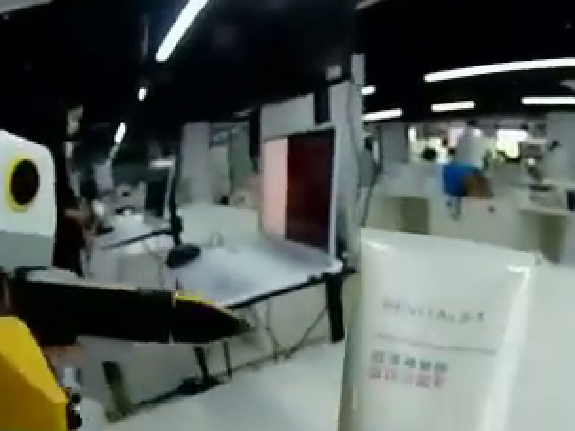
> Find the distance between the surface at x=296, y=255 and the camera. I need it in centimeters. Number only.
77.0
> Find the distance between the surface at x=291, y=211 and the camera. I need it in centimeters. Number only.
81.4
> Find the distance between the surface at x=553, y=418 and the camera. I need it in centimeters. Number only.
36.1
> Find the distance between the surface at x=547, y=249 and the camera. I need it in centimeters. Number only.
219.8
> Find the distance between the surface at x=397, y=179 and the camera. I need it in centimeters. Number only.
366.3
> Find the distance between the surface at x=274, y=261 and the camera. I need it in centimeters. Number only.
77.7
